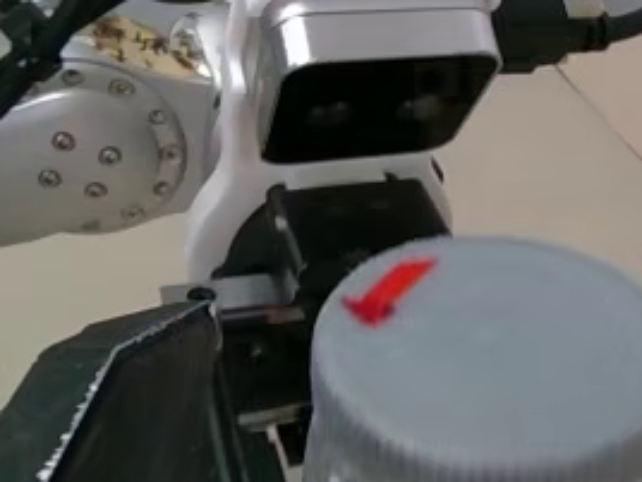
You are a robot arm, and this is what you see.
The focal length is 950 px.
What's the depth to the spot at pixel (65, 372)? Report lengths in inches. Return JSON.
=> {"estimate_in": 3.1}
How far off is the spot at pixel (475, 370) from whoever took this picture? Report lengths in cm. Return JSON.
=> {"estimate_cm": 11.0}
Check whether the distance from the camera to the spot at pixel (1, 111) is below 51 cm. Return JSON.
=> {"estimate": true}
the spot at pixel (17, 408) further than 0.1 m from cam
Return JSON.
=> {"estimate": false}
